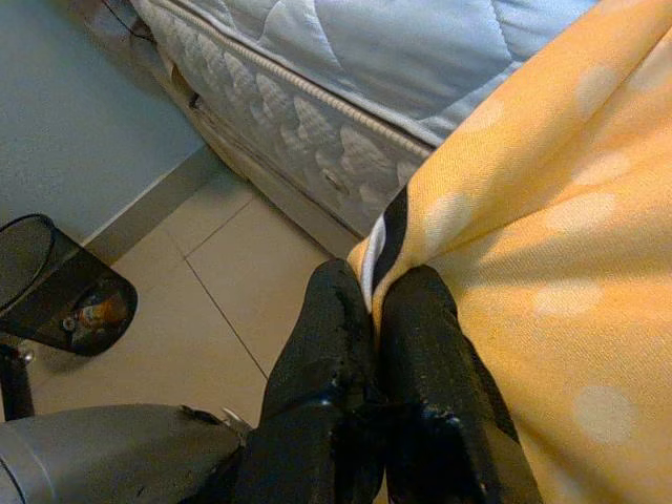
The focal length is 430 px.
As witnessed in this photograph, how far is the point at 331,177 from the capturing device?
0.475 metres

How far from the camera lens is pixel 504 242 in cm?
9.2

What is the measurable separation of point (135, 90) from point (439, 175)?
105.0 centimetres

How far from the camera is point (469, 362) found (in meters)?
0.066

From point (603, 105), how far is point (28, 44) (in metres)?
1.057

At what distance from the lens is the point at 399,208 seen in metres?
0.082

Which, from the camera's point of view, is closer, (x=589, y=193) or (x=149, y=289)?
(x=589, y=193)

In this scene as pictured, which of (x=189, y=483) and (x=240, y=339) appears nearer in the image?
(x=189, y=483)

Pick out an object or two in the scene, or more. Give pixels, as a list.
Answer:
- black mesh wastebasket [53, 285]

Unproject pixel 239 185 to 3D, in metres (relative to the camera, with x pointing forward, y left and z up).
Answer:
(1.128, 0.248, 0.171)

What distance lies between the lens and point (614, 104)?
3.85 inches

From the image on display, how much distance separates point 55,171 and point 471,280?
112.3 cm

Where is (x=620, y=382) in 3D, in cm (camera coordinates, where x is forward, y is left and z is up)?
(7.3, -4.9, -2.3)

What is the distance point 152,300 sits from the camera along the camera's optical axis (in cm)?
103.8

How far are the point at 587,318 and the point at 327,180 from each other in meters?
0.425

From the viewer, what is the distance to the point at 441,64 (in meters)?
0.223

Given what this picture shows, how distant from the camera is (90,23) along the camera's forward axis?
784 millimetres

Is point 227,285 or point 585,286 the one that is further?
point 227,285
